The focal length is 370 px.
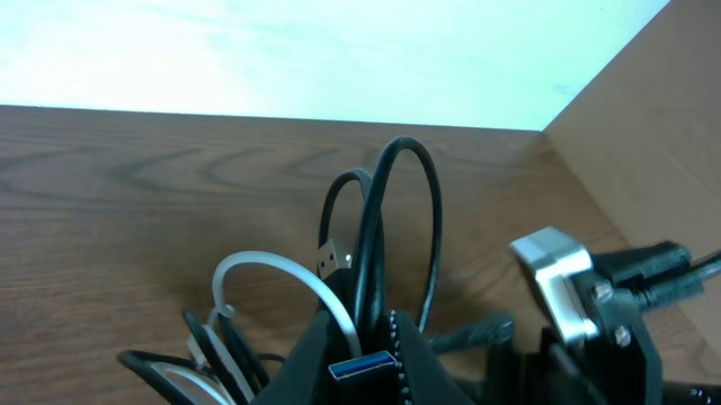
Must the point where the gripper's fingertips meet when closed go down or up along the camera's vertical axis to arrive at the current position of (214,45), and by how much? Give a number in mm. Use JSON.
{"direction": "up", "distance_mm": 221}

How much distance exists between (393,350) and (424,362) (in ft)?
0.057

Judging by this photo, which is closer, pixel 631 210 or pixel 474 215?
pixel 474 215

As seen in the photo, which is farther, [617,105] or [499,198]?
[617,105]

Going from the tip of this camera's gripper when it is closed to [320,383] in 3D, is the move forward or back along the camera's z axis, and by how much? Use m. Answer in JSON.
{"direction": "back", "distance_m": 0.028}

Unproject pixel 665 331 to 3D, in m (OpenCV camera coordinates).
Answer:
(0.533, 0.226, 0.638)

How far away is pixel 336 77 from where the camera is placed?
1.770ft

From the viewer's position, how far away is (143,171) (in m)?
0.421

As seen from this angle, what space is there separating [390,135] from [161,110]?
1.181 ft

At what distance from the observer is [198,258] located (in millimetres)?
388

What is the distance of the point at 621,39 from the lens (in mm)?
724

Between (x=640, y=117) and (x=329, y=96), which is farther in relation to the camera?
(x=640, y=117)

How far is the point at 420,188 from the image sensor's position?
1.976 feet

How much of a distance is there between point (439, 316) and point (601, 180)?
1.916ft

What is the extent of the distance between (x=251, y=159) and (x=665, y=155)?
768 mm

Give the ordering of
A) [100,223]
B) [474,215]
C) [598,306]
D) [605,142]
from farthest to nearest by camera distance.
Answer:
1. [605,142]
2. [474,215]
3. [100,223]
4. [598,306]

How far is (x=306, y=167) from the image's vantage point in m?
0.528

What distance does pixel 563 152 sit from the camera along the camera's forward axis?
2.876 ft

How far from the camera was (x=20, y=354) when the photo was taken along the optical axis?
28.6 cm

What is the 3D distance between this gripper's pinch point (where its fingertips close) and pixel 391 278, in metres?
0.383

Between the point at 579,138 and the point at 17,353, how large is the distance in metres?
0.989

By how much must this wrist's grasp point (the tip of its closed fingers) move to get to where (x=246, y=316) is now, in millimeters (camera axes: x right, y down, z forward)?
(-118, 82, 276)

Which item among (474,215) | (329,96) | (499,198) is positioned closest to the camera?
(329,96)

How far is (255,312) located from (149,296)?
100mm

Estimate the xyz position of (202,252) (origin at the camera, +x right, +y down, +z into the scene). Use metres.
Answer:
(-0.173, 0.053, 0.392)

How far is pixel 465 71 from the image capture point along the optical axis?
63.3 cm

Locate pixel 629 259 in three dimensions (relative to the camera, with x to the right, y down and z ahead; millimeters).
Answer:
(106, 22, 144)
